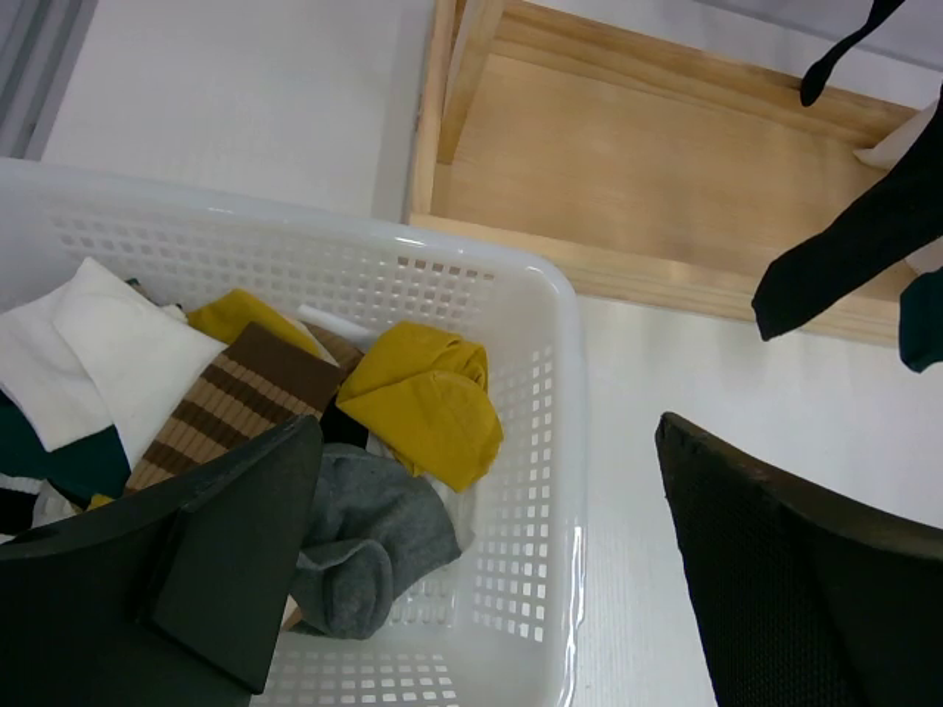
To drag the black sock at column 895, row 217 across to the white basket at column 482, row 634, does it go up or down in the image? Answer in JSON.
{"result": "down"}
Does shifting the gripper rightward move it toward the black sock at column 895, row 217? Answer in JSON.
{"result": true}
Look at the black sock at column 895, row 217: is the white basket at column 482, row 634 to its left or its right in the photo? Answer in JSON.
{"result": "left"}
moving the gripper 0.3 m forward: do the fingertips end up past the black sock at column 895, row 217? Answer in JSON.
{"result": true}
